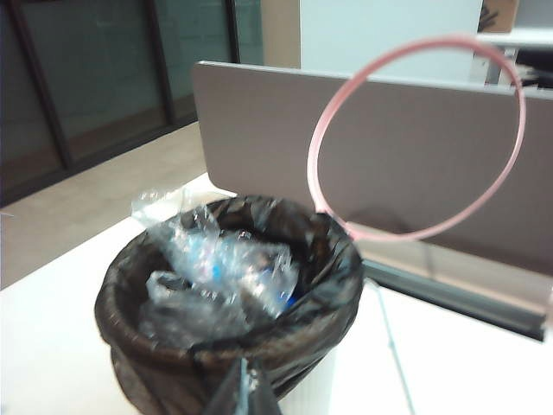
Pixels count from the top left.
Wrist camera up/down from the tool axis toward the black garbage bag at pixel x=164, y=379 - down
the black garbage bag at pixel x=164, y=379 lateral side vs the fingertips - left
